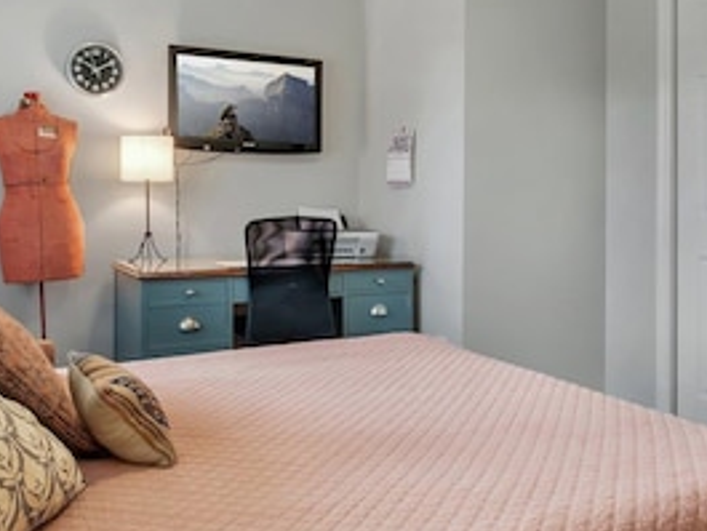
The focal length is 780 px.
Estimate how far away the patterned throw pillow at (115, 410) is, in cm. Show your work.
Opposite edges: (88, 353), (153, 467)
Real size ≈ 24.3 cm
Size in pixels = √((153 − 88)² + (467 − 353)²) = 131 px
Depth = focal length × real size ÷ size in pixels = 780 × 24.3 ÷ 131 = 144.7 cm
